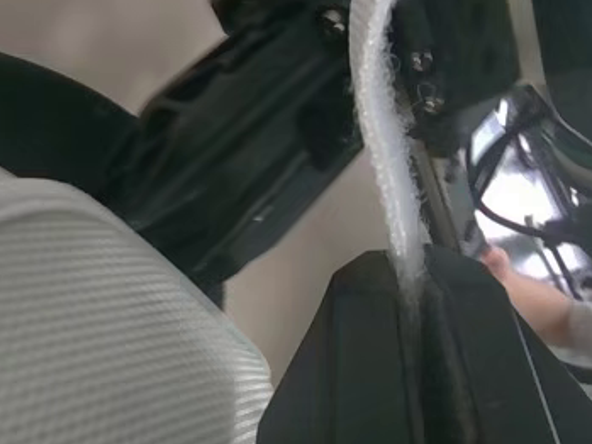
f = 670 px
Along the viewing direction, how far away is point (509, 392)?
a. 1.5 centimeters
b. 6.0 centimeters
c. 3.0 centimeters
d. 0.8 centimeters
b.
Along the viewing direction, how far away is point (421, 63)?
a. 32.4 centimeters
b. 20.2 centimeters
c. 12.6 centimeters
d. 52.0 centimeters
c.
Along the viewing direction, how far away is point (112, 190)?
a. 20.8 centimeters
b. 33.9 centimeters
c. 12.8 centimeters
c.
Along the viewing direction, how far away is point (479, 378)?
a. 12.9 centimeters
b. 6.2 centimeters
b.
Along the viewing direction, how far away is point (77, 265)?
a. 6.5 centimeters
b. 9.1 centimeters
b.
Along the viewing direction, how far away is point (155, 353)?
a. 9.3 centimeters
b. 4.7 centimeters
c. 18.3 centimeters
a.
